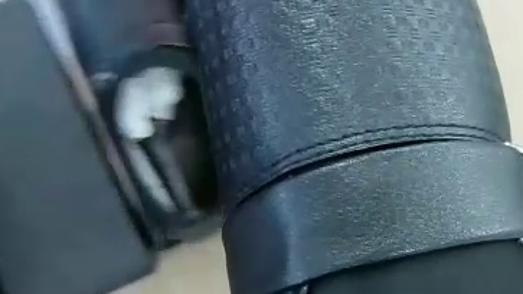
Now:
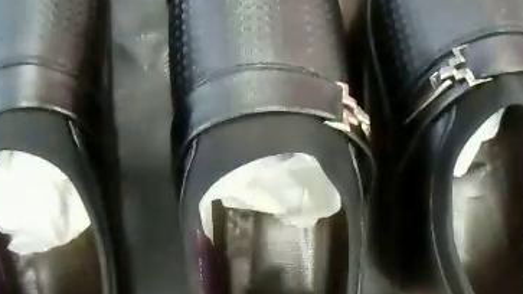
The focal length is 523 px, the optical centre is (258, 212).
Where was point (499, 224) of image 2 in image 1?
[201, 155]
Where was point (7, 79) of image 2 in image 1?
out of view
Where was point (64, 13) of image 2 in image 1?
out of view
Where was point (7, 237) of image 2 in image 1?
out of view
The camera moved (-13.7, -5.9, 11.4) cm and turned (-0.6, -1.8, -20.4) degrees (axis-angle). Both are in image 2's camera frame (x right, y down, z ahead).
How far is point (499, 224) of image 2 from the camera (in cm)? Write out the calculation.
Match in image 1: (201, 155)
Lens distortion: too large to triangulate
Depth by eye ≈ 25.2 cm
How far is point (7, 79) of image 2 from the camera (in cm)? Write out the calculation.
Match in image 1: out of view, so can't triangulate
Depth by eye ≈ 18.1 cm
